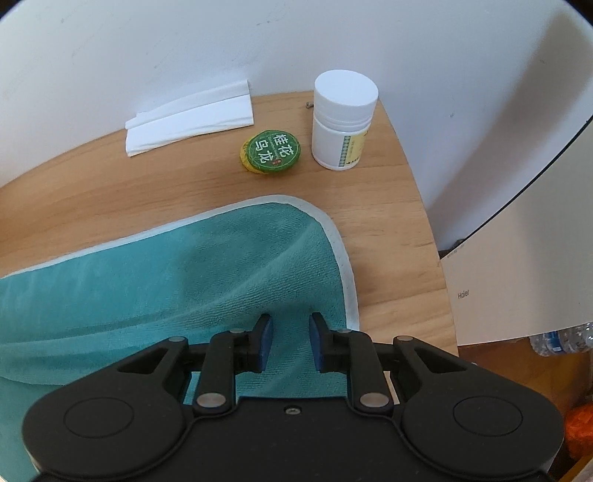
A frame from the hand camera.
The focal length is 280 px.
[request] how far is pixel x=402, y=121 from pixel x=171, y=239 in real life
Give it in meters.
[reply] Roughly 0.288 meters.
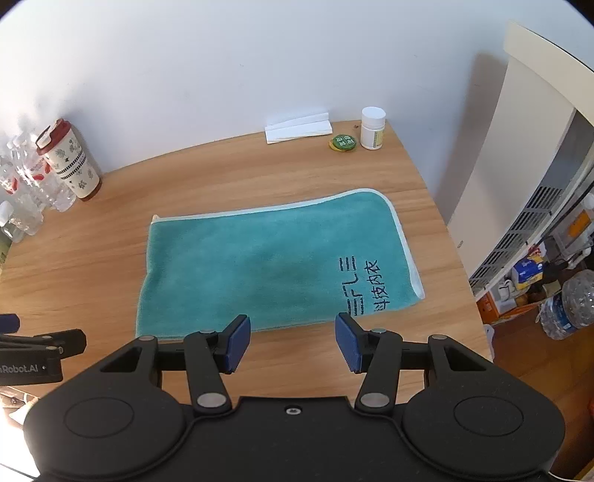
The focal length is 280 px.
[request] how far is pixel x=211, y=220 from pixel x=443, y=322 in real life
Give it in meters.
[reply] Roughly 0.343 meters.
